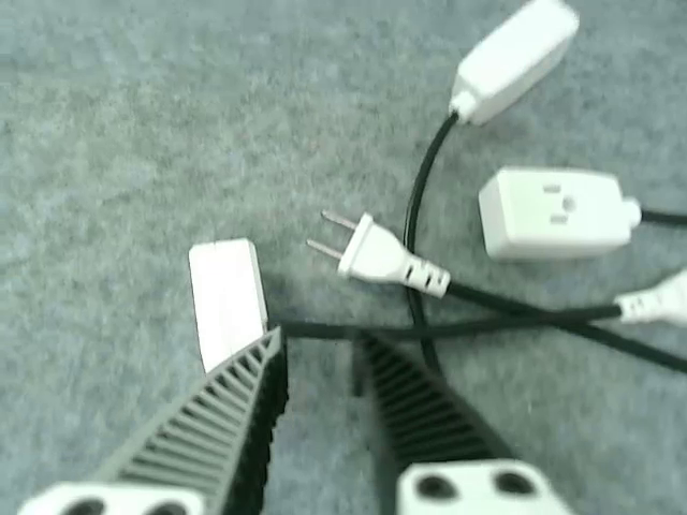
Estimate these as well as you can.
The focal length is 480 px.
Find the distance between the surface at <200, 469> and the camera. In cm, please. In camera coordinates, the surface at <200, 469> has a depth of 7.9cm.
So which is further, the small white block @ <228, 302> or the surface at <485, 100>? Measured from the camera, the farther of the small white block @ <228, 302> and the surface at <485, 100> is the surface at <485, 100>.
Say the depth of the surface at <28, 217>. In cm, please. In this image, the depth of the surface at <28, 217> is roughly 18.8cm.
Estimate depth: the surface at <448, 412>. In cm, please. From the viewpoint of this photo, the surface at <448, 412> is 9.3cm away.
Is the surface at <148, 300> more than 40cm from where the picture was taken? No.
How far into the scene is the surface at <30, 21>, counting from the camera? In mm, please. From the viewpoint of this photo, the surface at <30, 21> is 221mm away.
